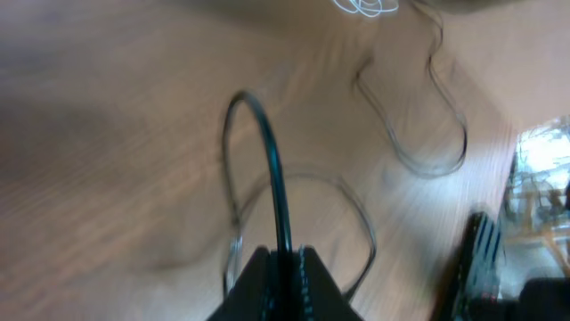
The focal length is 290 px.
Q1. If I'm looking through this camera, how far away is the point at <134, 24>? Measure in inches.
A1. I'd say 14.5in.

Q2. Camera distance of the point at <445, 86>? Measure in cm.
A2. 66.7cm, roughly.

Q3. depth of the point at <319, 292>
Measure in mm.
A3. The camera is 65mm from the point at <319, 292>.

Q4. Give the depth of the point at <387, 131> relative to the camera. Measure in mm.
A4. Estimated at 522mm.

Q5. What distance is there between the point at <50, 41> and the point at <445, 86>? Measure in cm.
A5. Straight line: 72.1cm.

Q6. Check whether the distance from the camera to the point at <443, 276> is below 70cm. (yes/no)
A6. Yes.

